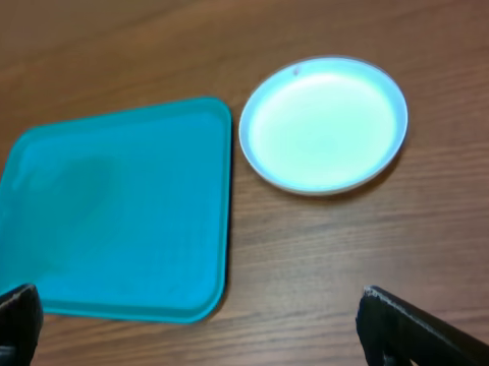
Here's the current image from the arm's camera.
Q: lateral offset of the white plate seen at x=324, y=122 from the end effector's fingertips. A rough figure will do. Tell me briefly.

Looks like 15 centimetres right.

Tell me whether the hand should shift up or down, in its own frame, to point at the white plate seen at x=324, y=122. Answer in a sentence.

It's down.

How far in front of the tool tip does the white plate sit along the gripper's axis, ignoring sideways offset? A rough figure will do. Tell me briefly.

Approximately 33 centimetres.

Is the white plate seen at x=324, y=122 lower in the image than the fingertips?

No.

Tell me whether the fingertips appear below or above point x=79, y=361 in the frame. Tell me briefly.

The fingertips appear above point x=79, y=361 in the frame.

